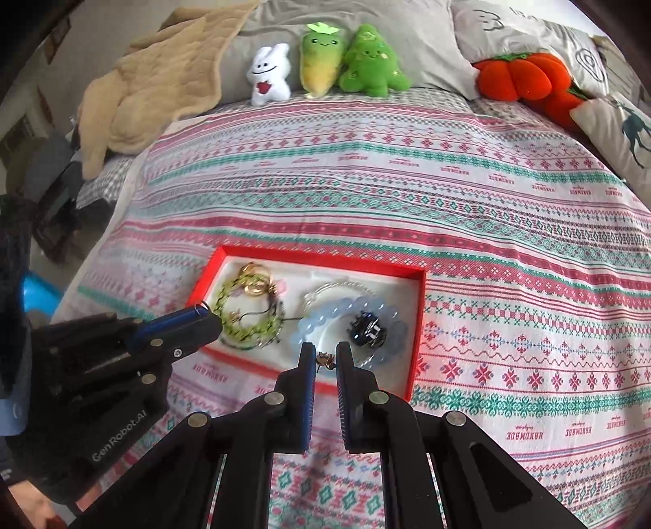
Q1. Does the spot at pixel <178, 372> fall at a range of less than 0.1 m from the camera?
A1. no

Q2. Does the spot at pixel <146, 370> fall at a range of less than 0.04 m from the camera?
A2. no

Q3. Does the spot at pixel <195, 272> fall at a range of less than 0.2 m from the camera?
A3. no

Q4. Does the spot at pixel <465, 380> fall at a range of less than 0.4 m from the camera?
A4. yes

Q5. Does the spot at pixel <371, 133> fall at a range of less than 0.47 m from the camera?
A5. yes

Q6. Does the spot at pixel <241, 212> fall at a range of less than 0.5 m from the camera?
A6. yes

